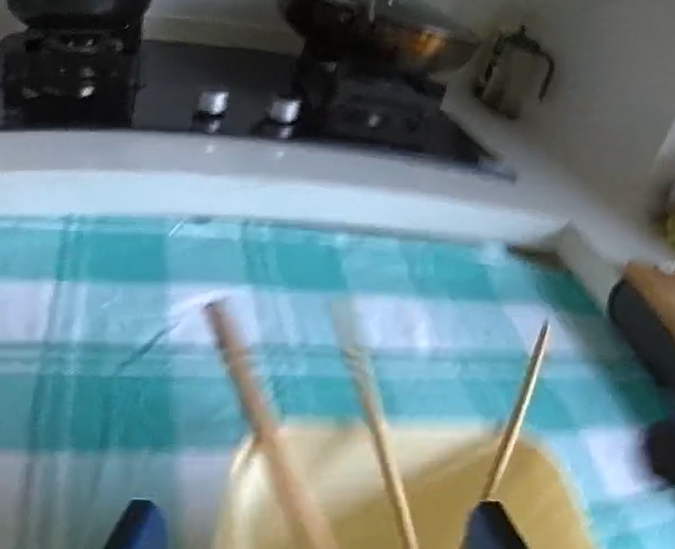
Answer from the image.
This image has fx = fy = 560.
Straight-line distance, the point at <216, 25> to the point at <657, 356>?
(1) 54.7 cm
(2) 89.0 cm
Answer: 2
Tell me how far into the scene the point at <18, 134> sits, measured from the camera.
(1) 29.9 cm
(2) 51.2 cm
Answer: 2
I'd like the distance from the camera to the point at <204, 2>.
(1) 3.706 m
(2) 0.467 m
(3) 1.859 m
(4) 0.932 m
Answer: 4
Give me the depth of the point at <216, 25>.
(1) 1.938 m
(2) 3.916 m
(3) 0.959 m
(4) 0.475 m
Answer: 3
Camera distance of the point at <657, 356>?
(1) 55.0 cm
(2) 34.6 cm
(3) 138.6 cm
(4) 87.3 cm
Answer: 1
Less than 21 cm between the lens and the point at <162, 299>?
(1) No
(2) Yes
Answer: 1
